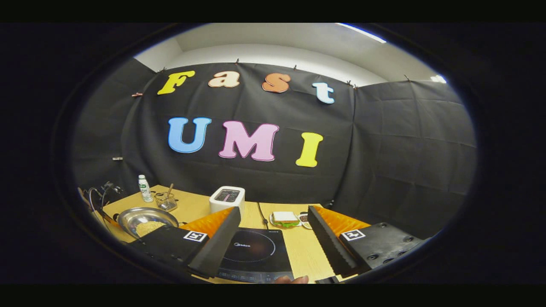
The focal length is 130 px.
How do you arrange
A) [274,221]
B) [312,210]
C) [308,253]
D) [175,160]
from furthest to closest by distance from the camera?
1. [175,160]
2. [274,221]
3. [308,253]
4. [312,210]

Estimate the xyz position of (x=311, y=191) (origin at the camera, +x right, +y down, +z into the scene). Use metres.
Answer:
(0.263, 0.216, 0.854)

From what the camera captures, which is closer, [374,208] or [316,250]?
[316,250]

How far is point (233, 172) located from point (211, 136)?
29.1 cm

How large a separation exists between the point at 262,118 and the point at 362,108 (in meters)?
0.79

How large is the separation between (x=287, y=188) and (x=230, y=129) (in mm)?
552

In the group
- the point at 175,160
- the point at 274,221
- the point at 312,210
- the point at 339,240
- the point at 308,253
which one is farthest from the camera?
the point at 175,160

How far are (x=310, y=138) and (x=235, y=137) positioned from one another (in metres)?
0.47

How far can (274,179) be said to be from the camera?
2.650 feet

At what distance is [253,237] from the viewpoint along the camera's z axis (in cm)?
36.7

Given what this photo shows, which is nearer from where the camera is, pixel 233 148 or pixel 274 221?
pixel 274 221

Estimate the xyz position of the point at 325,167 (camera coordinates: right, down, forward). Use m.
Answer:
(0.356, 0.028, 0.836)

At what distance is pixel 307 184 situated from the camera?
0.84 metres

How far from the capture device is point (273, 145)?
771 mm

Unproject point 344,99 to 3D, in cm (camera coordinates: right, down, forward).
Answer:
(56.5, -58.2, 76.6)

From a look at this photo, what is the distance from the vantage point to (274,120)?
29.37 inches

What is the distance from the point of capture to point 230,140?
28.93 inches

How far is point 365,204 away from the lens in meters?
0.67

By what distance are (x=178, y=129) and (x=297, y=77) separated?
37.24 inches

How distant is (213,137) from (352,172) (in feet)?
3.25

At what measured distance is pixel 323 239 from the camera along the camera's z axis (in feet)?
0.27

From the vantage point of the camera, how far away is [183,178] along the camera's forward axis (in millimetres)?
739

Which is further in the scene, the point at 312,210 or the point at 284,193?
the point at 284,193
